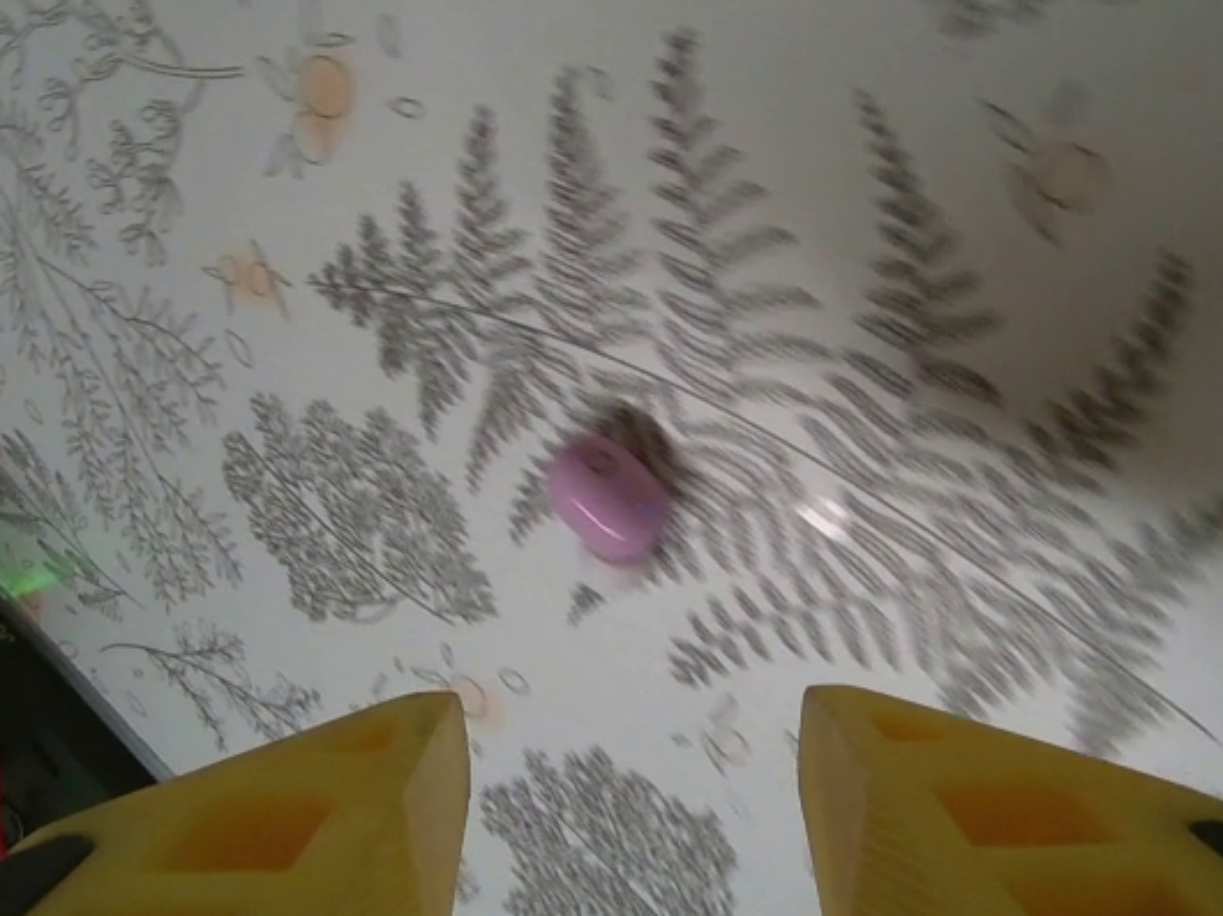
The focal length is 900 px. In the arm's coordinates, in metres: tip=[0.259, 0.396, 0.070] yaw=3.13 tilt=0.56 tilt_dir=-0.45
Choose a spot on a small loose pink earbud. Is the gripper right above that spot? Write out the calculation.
Small loose pink earbud: at (612, 494)
Spot straight below the gripper: (803, 548)
Gap right in the image ≈ -0.028 m
Gap up in the image ≈ 0.008 m
Image right, in the arm's axes = (cos(yaw), sin(yaw)) = (cos(3.13), sin(3.13)) = (-1.000, 0.012)
Image up, in the arm's axes = (-sin(yaw), cos(yaw)) = (-0.012, -1.000)
Move = gap right * image right + gap up * image up = -0.028 * (-1.000, 0.012) + 0.008 * (-0.012, -1.000) = (0.028, -0.008) m
New position = tip + move = (0.259, 0.396) + (0.028, -0.008) = (0.287, 0.388) m
Length of the move = sqrt(0.028^2 + (-0.008)^2) = 0.029 m
Lined up (within 0.02 m)? 0.029 >= 0.02, so no
